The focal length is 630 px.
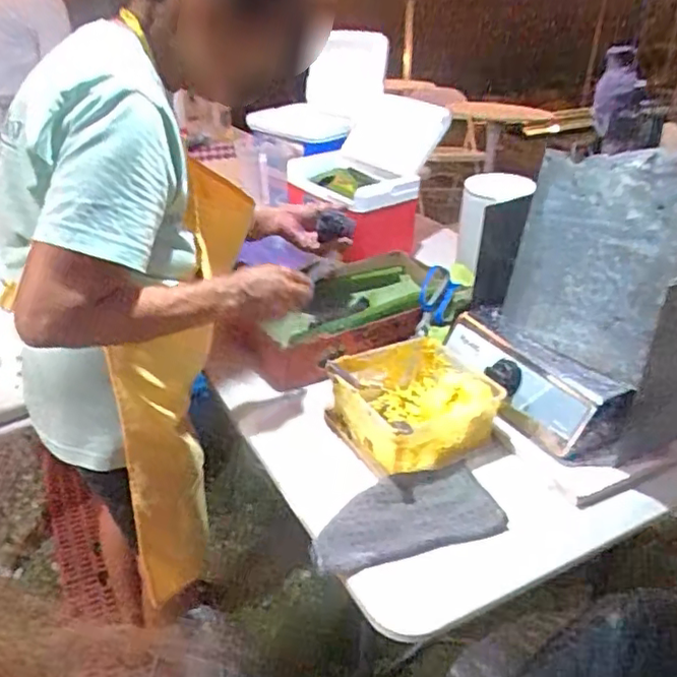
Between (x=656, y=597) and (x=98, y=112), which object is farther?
(x=656, y=597)

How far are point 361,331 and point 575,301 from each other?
1.094 ft

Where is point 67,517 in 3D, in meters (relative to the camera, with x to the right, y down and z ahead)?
(-0.374, 0.248, 0.873)

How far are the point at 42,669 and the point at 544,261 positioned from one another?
883 millimetres

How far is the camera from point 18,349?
78.2 cm

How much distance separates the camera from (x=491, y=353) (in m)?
0.929

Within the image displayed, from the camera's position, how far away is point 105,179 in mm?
653

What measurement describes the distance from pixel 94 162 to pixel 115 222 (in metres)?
0.063

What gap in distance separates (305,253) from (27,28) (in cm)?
56.4

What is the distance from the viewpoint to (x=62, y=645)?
868 millimetres

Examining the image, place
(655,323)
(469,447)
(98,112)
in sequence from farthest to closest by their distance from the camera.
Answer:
(469,447) → (655,323) → (98,112)

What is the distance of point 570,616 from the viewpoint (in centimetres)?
85.3

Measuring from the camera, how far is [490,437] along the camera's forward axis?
876mm

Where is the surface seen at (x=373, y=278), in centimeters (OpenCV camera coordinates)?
(6.9, -11.9, 124.2)

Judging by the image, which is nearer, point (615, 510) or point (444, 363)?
point (615, 510)

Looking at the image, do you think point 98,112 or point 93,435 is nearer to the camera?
point 98,112

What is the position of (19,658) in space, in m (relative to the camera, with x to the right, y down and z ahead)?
(-0.434, 0.435, 0.860)

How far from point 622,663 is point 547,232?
0.593 metres

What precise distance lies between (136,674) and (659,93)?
1063mm

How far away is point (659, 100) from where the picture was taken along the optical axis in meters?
0.864

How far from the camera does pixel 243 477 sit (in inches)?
40.53

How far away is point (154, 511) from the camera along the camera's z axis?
897 millimetres

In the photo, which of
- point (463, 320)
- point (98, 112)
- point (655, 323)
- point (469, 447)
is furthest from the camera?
point (463, 320)
